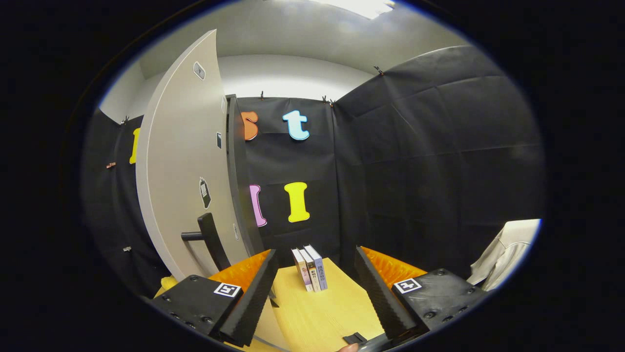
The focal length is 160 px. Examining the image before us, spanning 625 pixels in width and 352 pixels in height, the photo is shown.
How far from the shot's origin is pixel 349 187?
1193 mm

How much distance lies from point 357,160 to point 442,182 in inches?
25.48

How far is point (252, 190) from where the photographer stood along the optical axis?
0.993 m

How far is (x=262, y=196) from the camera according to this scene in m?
1.027

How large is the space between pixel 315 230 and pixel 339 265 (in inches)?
19.62

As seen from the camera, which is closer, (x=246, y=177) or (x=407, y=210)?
(x=246, y=177)

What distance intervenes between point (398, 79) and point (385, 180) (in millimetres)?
701

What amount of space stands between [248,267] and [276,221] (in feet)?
3.311

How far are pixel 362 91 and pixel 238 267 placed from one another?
1.235 m

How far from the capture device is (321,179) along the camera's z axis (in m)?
1.246

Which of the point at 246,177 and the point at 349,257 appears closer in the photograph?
the point at 246,177

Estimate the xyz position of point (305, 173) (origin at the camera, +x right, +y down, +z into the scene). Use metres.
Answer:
(-0.057, -0.057, 1.193)

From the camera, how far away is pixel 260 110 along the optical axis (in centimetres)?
106.5

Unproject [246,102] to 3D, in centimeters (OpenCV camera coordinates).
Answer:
(-52.5, -68.4, 101.3)

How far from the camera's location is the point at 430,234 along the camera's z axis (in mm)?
554

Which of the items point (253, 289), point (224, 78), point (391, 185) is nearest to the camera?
point (253, 289)

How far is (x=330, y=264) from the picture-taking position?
0.808 meters

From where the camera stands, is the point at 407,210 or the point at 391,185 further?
the point at 391,185

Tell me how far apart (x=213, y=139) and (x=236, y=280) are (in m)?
0.303

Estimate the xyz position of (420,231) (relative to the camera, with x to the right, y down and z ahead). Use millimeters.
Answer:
(538, 293, 614)

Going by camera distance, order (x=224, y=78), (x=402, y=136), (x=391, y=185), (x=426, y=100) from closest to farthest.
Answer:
(x=426, y=100) < (x=402, y=136) < (x=391, y=185) < (x=224, y=78)

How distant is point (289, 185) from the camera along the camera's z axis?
44.41 inches

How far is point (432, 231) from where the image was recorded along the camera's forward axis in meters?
0.549
